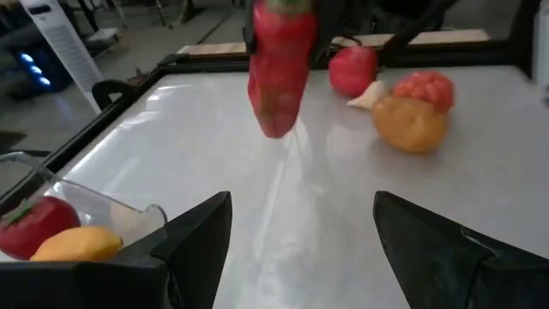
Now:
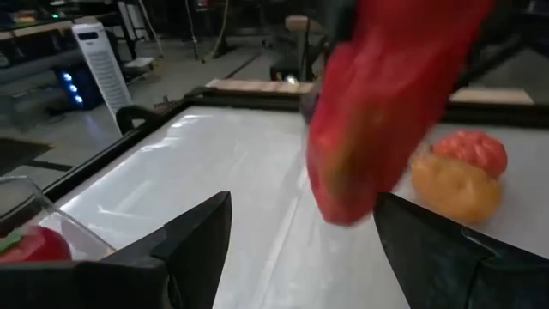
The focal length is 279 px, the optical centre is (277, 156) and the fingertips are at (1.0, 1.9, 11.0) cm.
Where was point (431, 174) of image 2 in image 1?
[387, 113]
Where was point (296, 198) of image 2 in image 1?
[282, 160]
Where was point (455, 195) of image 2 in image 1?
[408, 129]
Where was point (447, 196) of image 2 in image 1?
[402, 133]
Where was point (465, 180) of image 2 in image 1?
[415, 116]
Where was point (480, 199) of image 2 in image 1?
[429, 132]
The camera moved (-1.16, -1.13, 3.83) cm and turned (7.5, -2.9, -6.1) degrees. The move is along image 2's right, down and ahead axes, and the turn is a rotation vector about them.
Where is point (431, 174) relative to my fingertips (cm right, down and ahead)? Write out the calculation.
Match in image 1: (387, 113)
Lens distortion: small
Without the rotation = (387, 113) rotated by (-7.5, 2.9, 6.1) degrees = (405, 162)
Disparity in x = 405 − 431 = -26 px
Pixels from centre = 405 − 277 = 128 px
Depth = (focal length × move right − pixels from centre × move ahead) / disparity = (279 × (-1.16) − 128 × 3.83) / (-26) = (-323.64 − 490.24) / (-26) = -813.88 / (-26) = 31.3 cm
Right of the camera = (x − centre x) × depth / focal length = (431 − 277) × 31.3 / 279 = 17.3 cm
Down from the camera = (y − centre y) × depth / focal length = (174 − 156) × 31.3 / 279 = 2.0 cm
From the fingertips = (right, down, depth) − fingertips = (17.3, 2.0, 31.3) − (1.0, 1.9, 11.0) = (16.3, 0.1, 20.3) cm
Between the fingers? no
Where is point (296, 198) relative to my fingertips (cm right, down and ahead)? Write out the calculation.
Match in image 1: (282, 160)
Lens distortion: small
Without the rotation = (282, 160) rotated by (-7.5, 2.9, 6.1) degrees = (294, 198)
Disparity in x = 294 − 296 = -2 px, too small to triangulate
Depth ≈ 37.1 cm
Right of the camera = (x − centre x) × depth / focal length = (296 − 277) × 37.1 / 279 = 2.5 cm
Down from the camera = (y − centre y) × depth / focal length = (198 − 156) × 37.1 / 279 = 5.6 cm
From the fingertips = (right, down, depth) − fingertips = (2.5, 5.6, 37.1) − (1.0, 1.9, 11.0) = (1.5, 3.7, 26.1) cm
Between the fingers? no
